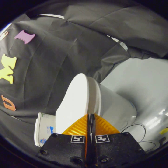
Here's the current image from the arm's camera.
What's the camera's distance to the tank at 45,131? Tell me briefly. -> Looks like 371 millimeters.
How far away from the viewer does pixel 82,55 sit? Answer in a sentence. -> It's 845 millimeters away.
Give me the depth of pixel 50,112. Tell me briefly. -> Maybe 1132 millimeters.
What's the extra depth of pixel 145,76 beyond pixel 154,92? Tell me briefly. -> By about 127 millimeters.
Depth comparison between the glossy pale floor at 154,93 and pixel 135,73: which is farther? Answer in a sentence. -> It's pixel 135,73.
